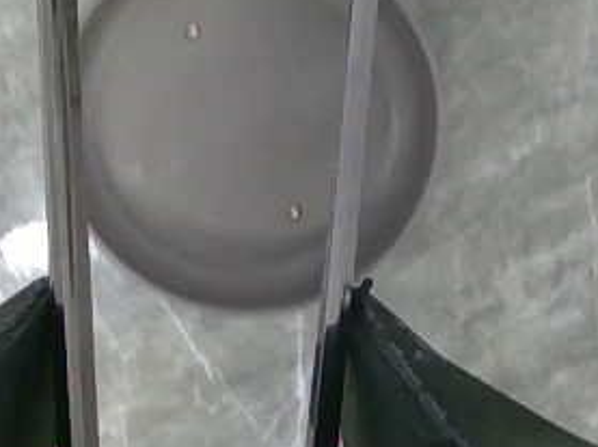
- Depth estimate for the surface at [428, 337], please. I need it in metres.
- Approximately 0.310 metres.
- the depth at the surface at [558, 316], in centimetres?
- Somewhere near 31.4 centimetres.
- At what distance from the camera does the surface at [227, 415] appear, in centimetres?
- About 31.2 centimetres from the camera.
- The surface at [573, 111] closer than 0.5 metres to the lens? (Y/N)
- Y.
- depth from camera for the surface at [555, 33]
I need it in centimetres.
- It's about 27.6 centimetres away.
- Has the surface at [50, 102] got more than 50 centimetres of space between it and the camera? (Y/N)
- N.
